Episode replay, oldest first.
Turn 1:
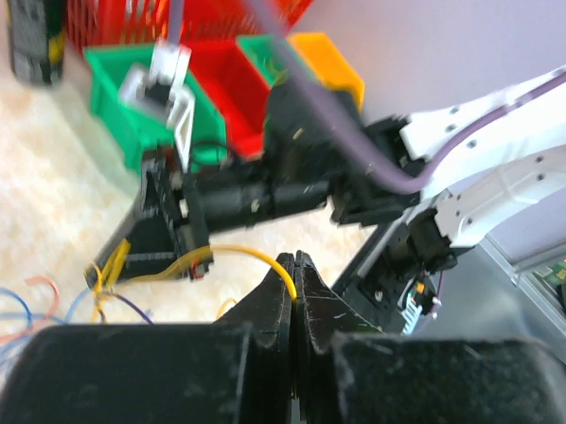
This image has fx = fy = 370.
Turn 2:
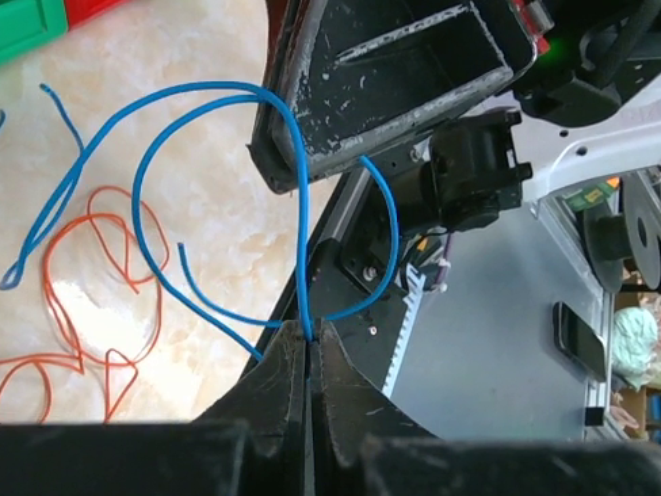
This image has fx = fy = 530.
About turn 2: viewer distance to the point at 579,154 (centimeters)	41.4
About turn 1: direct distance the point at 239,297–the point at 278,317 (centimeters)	40.7
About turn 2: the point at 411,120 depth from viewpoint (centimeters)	13.9
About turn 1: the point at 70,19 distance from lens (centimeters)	48.1
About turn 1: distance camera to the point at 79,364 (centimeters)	3.2
